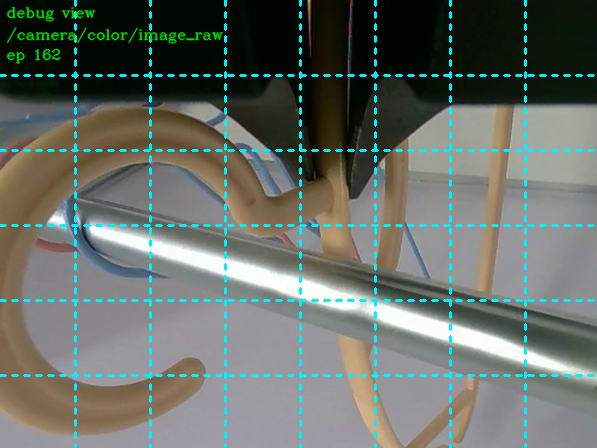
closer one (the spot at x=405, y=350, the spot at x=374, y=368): the spot at x=405, y=350
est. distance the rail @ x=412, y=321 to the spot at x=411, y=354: 0.4 inches
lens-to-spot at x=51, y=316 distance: 24.3 inches
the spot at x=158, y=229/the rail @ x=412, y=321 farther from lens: the spot at x=158, y=229
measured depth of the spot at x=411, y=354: 4.3 inches
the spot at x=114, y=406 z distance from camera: 3.9 inches
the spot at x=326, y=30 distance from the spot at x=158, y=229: 3.2 inches
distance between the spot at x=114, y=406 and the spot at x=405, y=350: 2.5 inches
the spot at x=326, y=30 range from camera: 4.2 inches
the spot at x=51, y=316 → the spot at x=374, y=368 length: 17.3 inches
